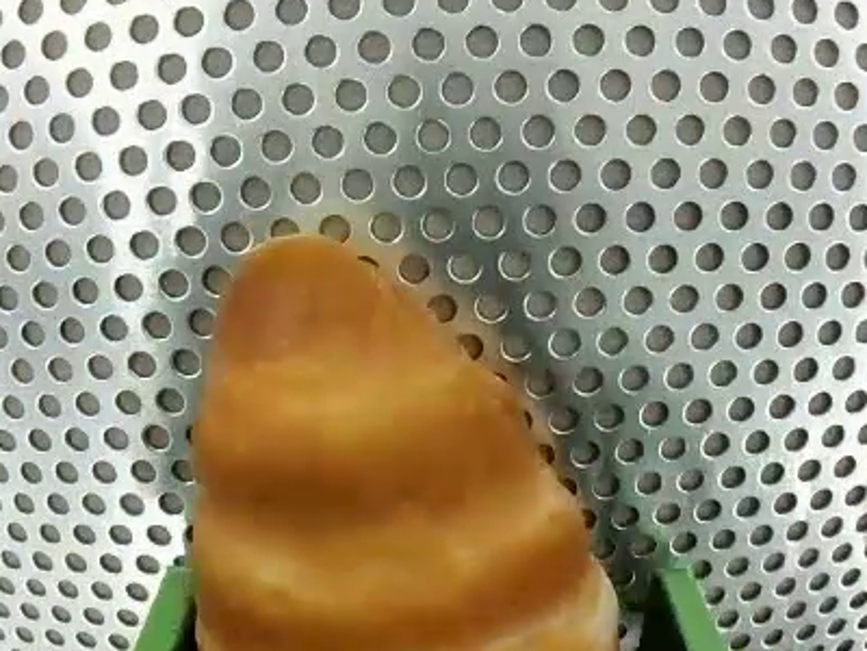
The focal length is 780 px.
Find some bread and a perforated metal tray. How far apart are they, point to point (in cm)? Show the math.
Bread: pixel (410, 617), depth ≈ 9.8 cm
Perforated metal tray: pixel (727, 124), depth ≈ 11.6 cm
Gap in the image plane ≈ 8.7 cm
Depth gap = 11.6 - 9.8 = 1.8 cm
Distance = sqrt(gap in the image plane^2 + depth gap^2) = sqrt(8.7^2 + 1.8^2) = 8.9 cm
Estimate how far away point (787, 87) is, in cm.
11.2
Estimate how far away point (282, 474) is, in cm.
9.9
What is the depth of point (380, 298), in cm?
10.3
